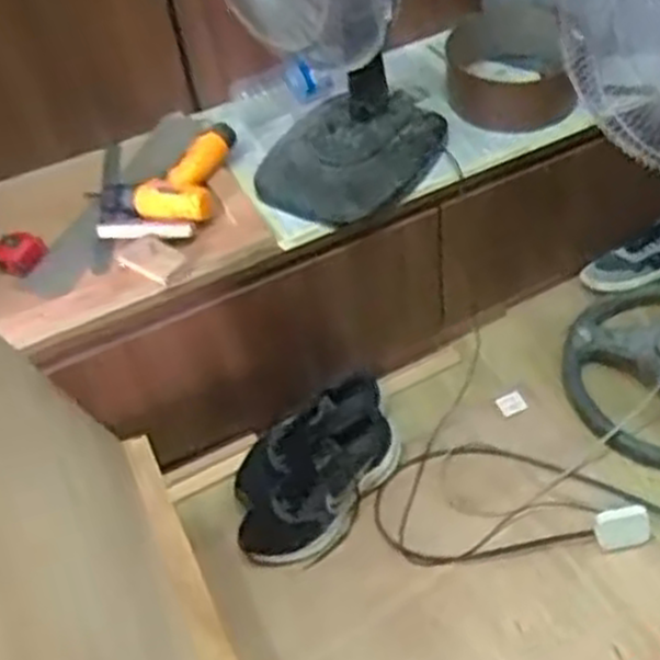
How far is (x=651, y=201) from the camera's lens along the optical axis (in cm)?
163.9

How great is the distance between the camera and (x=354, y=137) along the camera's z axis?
1.406 metres

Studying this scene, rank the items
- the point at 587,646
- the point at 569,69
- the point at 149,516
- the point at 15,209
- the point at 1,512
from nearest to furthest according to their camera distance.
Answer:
the point at 1,512, the point at 149,516, the point at 587,646, the point at 569,69, the point at 15,209

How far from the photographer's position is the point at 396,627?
4.255ft

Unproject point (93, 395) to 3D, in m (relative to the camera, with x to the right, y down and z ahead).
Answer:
(-0.341, 0.093, 1.321)

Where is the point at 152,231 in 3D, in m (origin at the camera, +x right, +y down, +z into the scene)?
(-0.265, -0.149, 1.339)

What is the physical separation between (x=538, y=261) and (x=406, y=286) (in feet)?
0.956

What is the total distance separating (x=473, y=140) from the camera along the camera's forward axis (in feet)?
4.810

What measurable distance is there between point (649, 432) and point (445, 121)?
25.48 inches

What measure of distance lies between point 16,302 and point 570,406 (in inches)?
36.55

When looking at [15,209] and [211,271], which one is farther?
[15,209]

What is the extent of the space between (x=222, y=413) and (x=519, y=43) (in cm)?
86.3

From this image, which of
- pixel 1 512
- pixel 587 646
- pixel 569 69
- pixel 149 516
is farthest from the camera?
pixel 569 69

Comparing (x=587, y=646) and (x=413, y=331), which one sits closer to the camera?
(x=587, y=646)

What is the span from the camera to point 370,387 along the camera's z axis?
1.570m

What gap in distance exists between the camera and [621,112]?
4.854 ft

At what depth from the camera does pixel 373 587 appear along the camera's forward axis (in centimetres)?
133.5

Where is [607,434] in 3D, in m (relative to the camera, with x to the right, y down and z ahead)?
(0.473, 0.178, 1.464)

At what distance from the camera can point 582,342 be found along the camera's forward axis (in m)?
1.634

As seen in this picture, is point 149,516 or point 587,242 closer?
point 149,516

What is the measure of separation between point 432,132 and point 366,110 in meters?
0.118

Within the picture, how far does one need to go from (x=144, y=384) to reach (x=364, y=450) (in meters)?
0.373

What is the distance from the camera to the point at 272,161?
1.448 m
